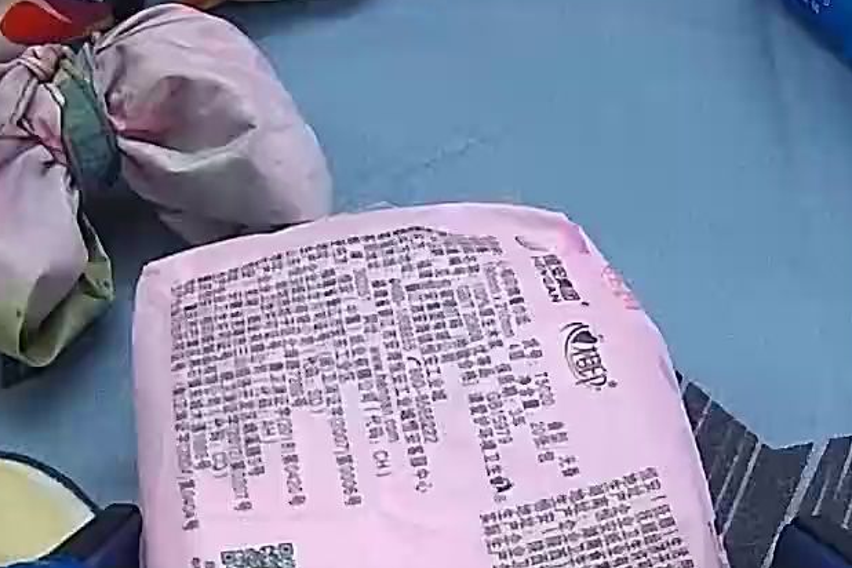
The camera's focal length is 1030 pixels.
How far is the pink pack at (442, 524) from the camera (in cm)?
12.4
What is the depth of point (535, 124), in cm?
21.5
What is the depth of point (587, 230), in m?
0.195
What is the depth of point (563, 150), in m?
0.209
